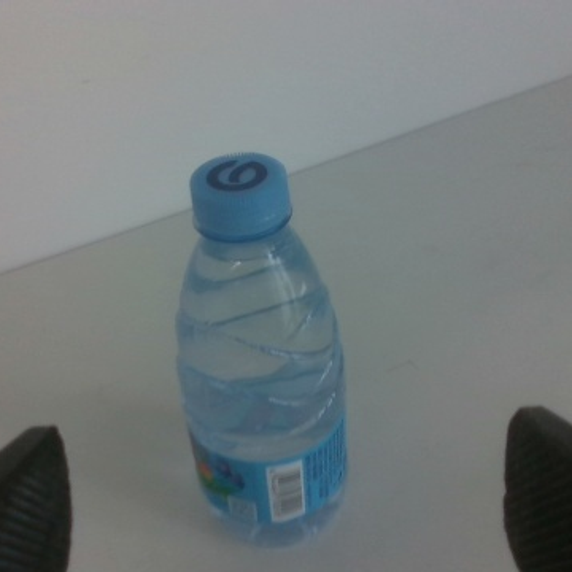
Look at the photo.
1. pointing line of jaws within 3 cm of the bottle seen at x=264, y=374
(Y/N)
N.
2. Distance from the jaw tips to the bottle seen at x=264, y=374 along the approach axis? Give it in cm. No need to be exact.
Approximately 13 cm.
